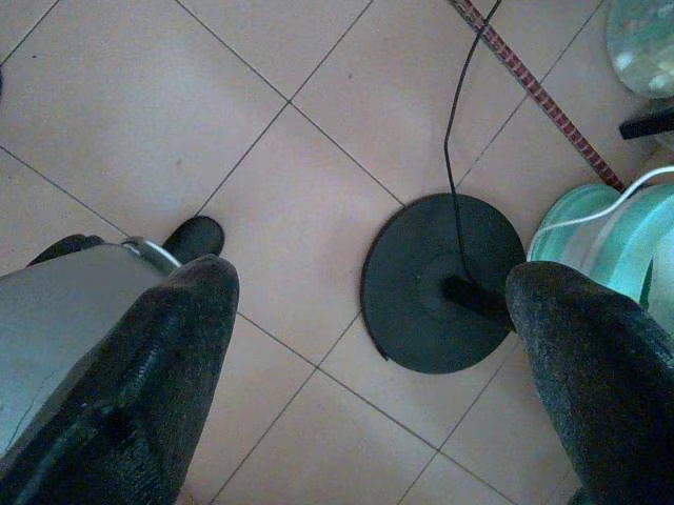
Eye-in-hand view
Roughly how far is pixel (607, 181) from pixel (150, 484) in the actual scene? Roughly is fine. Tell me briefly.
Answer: Just about 92cm.
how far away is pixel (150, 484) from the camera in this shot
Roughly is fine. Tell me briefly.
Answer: Estimated at 6cm.
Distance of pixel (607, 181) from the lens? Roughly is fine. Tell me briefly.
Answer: Looks like 79cm.
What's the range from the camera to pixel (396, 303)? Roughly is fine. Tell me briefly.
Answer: Estimated at 72cm.
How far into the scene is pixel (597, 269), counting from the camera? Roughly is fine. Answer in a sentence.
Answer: That's 59cm.
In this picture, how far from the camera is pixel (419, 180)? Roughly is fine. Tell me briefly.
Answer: 70cm from the camera.
